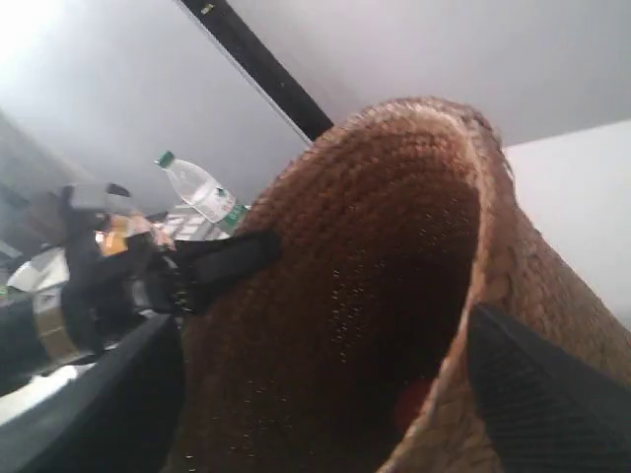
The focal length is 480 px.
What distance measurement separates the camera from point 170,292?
313 millimetres

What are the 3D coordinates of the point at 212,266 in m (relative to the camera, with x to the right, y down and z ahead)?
(-0.068, 0.035, 0.329)

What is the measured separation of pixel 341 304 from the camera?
1.218 ft

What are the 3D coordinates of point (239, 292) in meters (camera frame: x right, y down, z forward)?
(-0.053, 0.054, 0.343)

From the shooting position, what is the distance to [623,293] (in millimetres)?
376

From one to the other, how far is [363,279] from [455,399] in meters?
0.235

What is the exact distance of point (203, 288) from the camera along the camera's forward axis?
0.324 meters

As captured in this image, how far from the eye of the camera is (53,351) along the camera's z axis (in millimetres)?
326

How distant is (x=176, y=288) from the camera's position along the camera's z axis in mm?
315

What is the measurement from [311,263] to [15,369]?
0.211 m

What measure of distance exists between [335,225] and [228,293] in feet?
0.300

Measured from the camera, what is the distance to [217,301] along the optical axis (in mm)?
334

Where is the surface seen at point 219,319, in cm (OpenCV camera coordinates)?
(-6.4, 7.1, 33.2)

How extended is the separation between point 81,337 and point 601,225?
42.6cm

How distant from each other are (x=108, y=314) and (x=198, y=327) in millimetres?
60

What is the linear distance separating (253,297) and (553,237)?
0.935 ft

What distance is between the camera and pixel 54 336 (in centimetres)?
32.5

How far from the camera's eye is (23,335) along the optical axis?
32.4 centimetres
